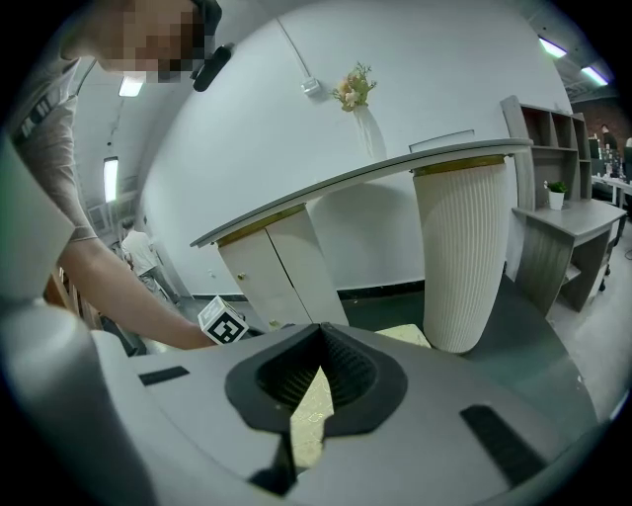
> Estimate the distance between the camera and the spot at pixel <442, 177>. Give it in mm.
270
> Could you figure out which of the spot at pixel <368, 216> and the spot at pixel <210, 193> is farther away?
spot at pixel <210, 193>
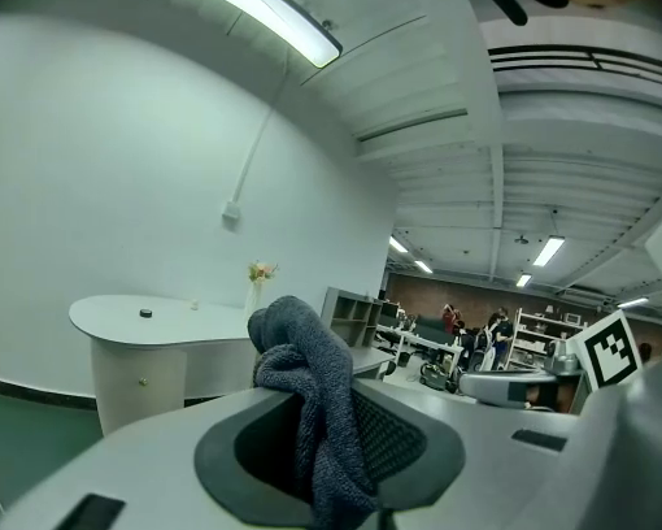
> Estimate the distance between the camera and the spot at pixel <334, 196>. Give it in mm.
1761
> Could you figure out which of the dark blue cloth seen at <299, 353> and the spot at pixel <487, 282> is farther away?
spot at pixel <487, 282>
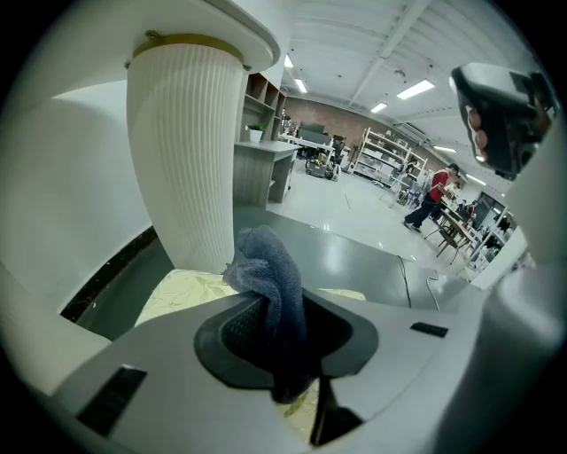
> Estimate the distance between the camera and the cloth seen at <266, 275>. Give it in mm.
98
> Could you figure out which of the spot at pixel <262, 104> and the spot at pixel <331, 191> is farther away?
spot at pixel <331, 191>
